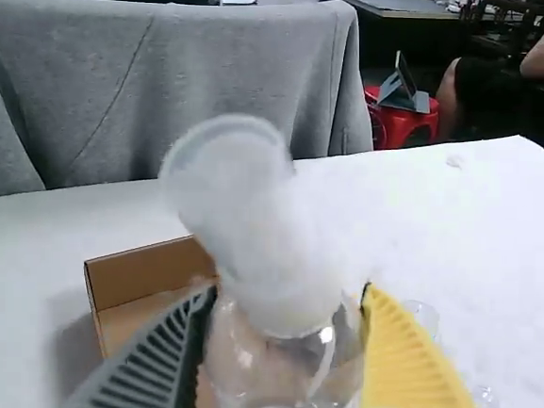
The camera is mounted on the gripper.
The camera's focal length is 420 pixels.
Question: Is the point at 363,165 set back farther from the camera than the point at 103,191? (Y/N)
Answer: Y

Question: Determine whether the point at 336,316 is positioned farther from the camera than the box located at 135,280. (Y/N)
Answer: N

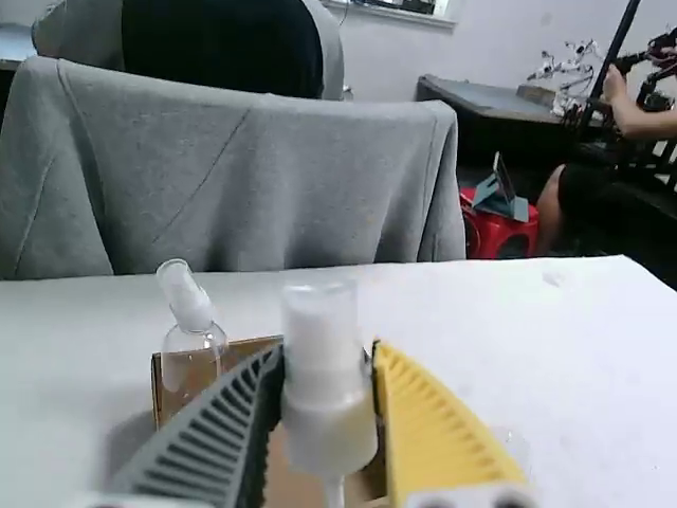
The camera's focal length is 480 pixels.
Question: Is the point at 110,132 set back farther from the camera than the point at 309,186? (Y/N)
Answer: N

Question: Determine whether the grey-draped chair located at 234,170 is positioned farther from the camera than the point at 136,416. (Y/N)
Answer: Y

